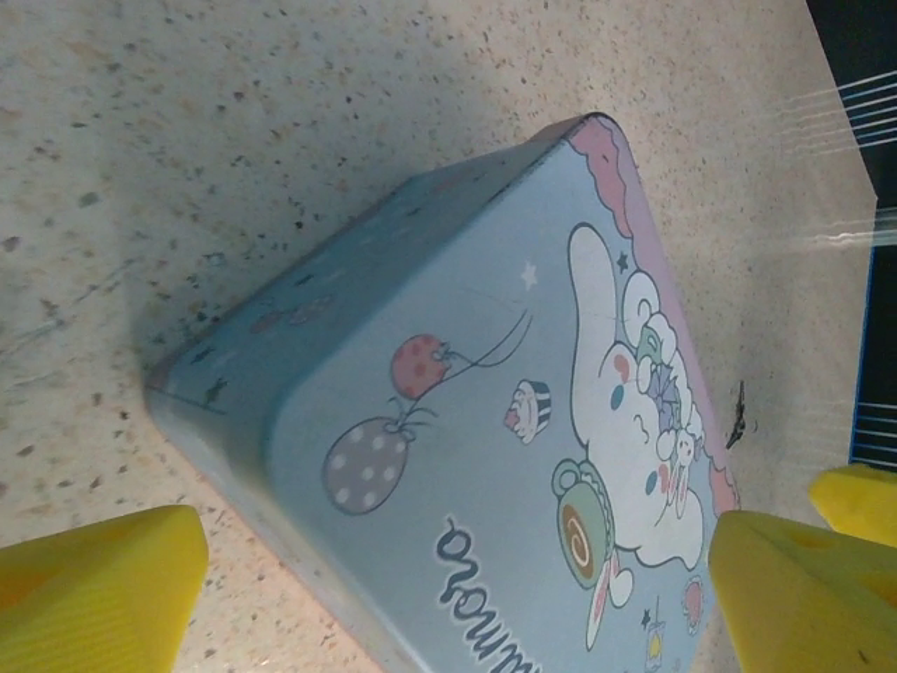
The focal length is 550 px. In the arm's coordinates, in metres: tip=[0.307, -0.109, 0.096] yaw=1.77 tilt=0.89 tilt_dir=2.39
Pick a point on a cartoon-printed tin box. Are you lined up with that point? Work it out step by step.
Cartoon-printed tin box: pixel (456, 417)
Going straight down, the gripper lands at: (417, 521)
Gap right in the image ≈ 0.010 m
Gap up in the image ≈ 0.018 m
Image right, in the arm's axes = (cos(yaw), sin(yaw)) = (cos(1.77), sin(1.77)) = (-0.198, 0.980)
Image up, in the arm's axes = (-sin(yaw), cos(yaw)) = (-0.980, -0.198)
Move = gap right × image right + gap up × image up = 0.010 × (-0.198, 0.980) + 0.018 × (-0.980, -0.198) = (-0.020, 0.006) m
Target = tip + move = (0.307, -0.109) + (-0.020, 0.006) = (0.287, -0.103) m
Distance to move = √((-0.020)² + 0.006²) = 0.021 m
Lined up (within 0.02 m)? 0.021 ≥ 0.02, so no
